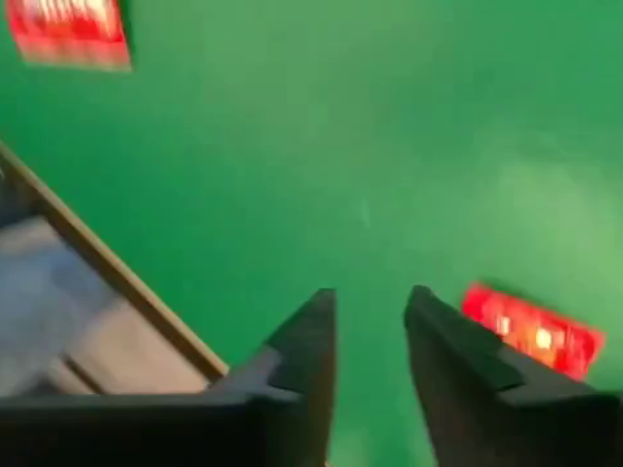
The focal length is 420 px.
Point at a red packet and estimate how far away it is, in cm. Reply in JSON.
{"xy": [560, 343], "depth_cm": 23.7}
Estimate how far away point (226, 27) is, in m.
0.233
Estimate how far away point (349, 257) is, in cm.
26.3
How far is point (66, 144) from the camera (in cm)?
29.1
